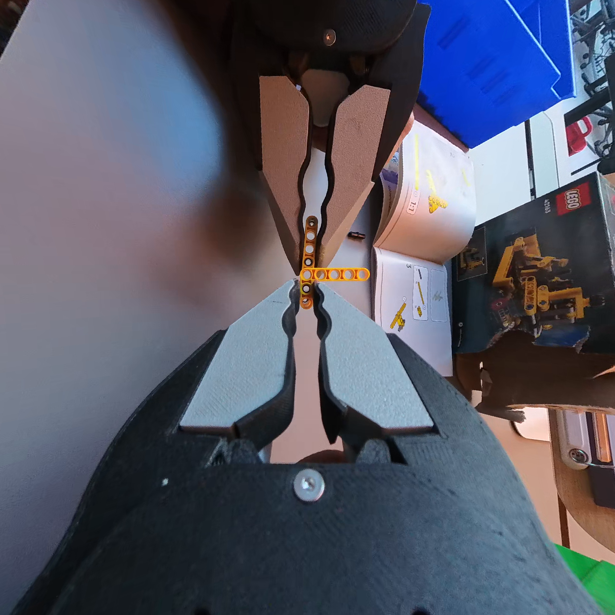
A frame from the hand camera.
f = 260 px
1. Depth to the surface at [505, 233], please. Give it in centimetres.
approximately 24.9 cm
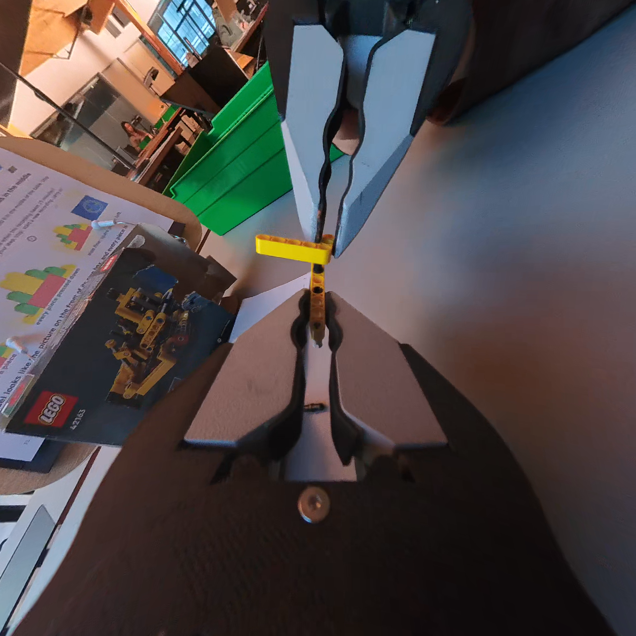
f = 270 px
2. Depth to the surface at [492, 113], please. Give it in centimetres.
approximately 21.6 cm
